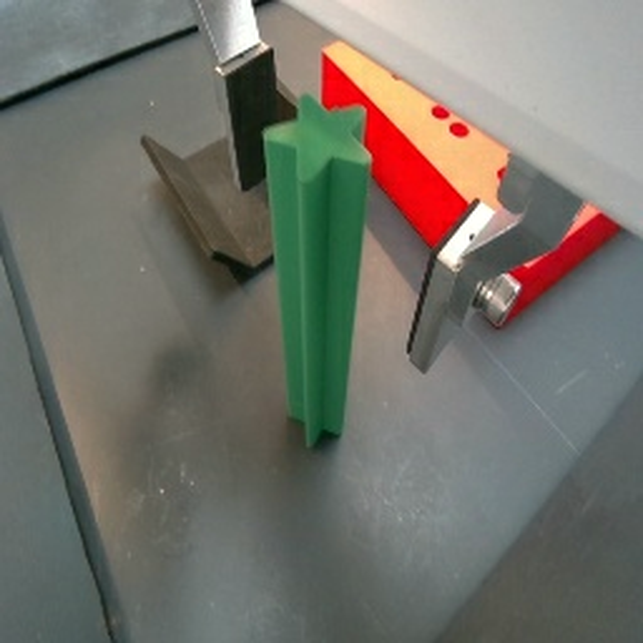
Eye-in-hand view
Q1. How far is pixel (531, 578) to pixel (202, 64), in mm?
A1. around 449 mm

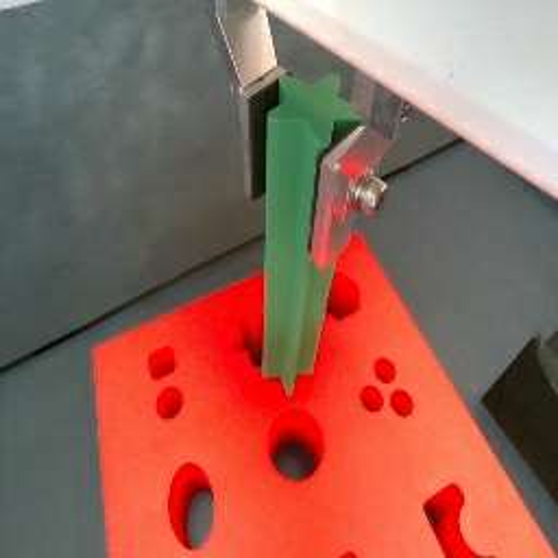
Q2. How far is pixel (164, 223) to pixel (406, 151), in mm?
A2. around 291 mm

